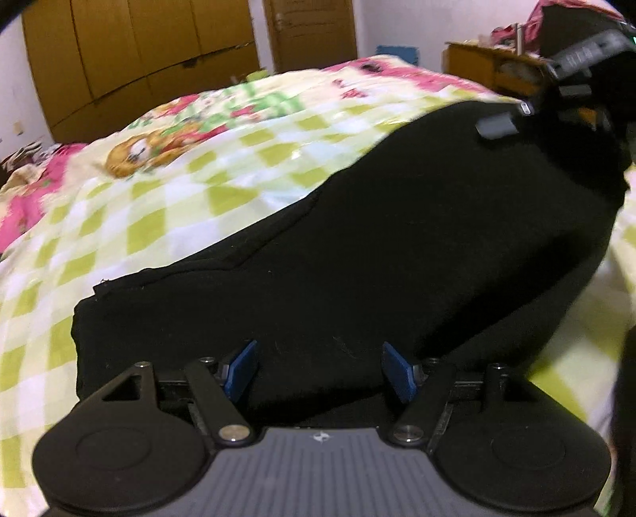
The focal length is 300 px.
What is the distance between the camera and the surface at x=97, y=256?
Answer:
30 cm
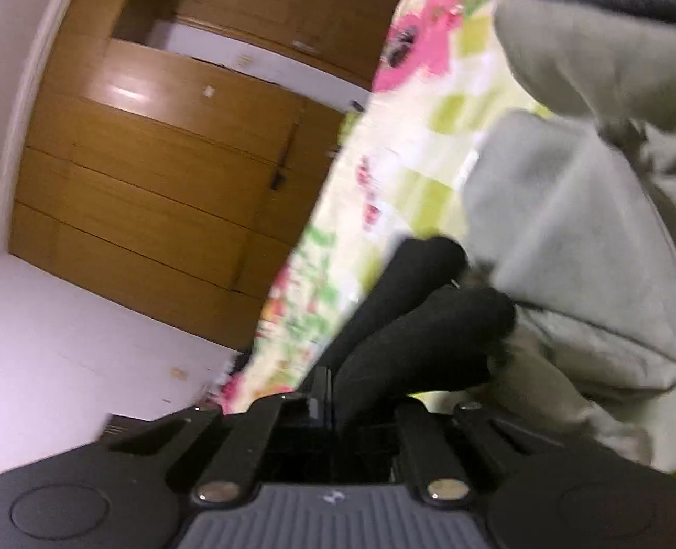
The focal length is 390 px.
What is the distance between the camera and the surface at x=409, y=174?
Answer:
50 cm
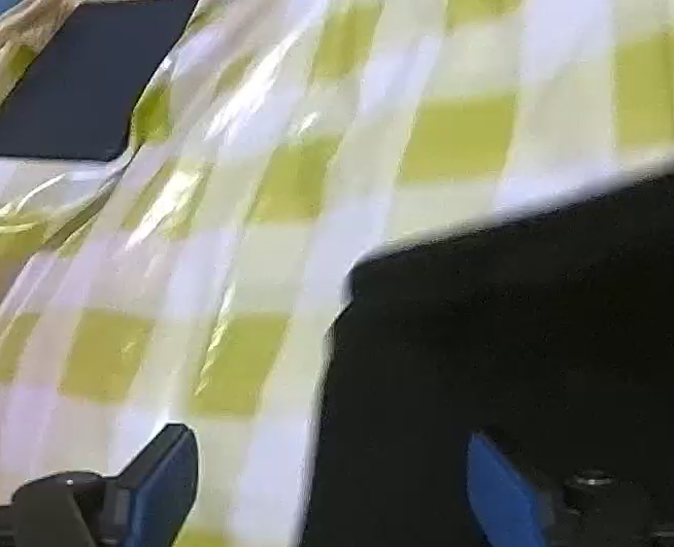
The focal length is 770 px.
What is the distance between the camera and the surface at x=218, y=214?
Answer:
48 cm
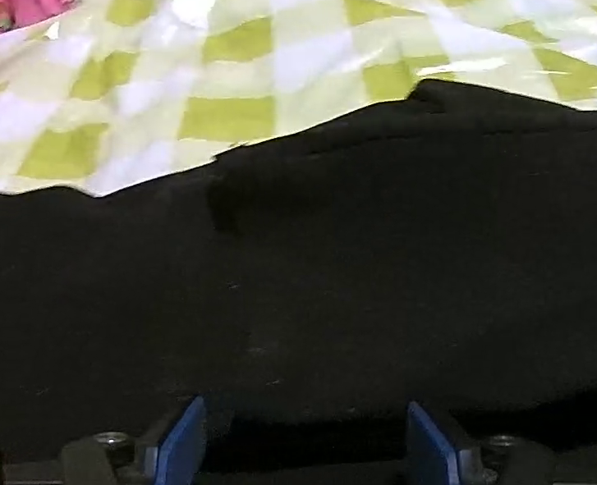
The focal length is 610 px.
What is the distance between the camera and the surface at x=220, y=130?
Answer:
35 cm
